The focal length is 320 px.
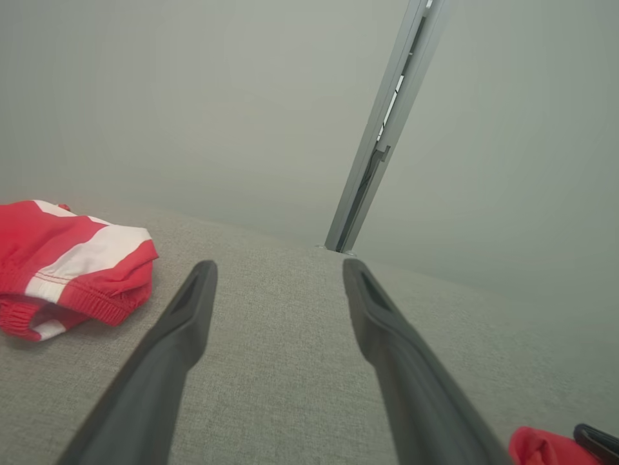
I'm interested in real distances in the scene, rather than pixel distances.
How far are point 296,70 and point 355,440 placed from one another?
62.1 cm

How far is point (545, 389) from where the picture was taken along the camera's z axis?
1.010 ft

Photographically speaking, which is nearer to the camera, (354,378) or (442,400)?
(442,400)

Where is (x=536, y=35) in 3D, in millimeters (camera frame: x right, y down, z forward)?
(421, -367, 615)

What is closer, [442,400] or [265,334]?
[442,400]

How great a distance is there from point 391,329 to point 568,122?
0.824 meters

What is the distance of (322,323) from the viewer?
0.301 m

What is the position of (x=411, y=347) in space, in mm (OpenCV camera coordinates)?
(23, 26, 72)

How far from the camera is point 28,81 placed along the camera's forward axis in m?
0.629

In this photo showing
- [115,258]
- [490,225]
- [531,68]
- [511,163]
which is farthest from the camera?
[490,225]

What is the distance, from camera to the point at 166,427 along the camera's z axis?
0.203 feet

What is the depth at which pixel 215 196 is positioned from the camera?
73.1cm

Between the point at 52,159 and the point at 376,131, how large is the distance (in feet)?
2.438

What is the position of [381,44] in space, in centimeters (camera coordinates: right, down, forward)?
(13.4, -35.1, 61.2)

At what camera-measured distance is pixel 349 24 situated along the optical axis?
599mm

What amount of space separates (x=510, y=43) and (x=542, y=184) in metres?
0.302

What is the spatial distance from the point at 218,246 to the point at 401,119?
486 millimetres

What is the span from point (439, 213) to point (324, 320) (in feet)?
1.802

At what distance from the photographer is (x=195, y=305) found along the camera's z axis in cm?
8.0

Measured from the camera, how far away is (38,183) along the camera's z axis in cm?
71.8

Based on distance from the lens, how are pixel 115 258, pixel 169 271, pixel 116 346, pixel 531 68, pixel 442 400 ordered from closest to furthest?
pixel 442 400 → pixel 116 346 → pixel 115 258 → pixel 169 271 → pixel 531 68

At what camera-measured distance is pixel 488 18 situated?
23.85 inches

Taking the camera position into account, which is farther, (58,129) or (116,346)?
(58,129)
